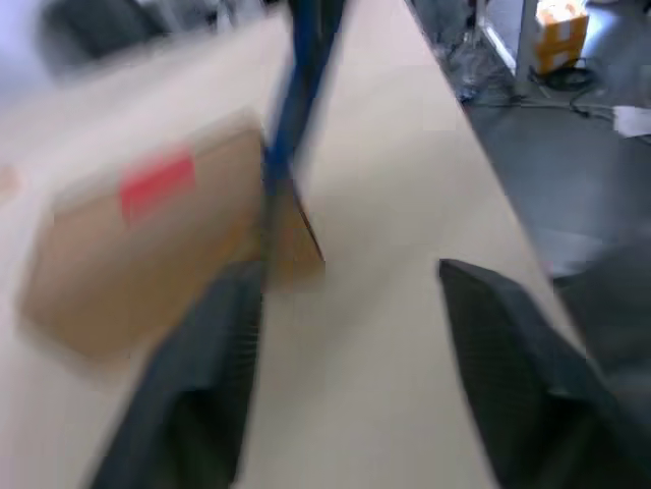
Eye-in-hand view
1. Which of these is closer to the viewer: point x=493, y=187 or point x=529, y=348?
point x=529, y=348
2. How much distance separates the camera from point x=468, y=279? Measure in centimetres.
8.4 cm
3. What is the Euclidean distance between point x=524, y=340 and point x=21, y=51? Measure in centimetres.
112.5 cm
4. Is the gap between the camera and point x=524, y=340 smaller than 3 cm? Write 1 for yes and 0 for no.
0
5. From the camera, how far is point x=21, y=51? Measure in centimetres.
84.6 cm
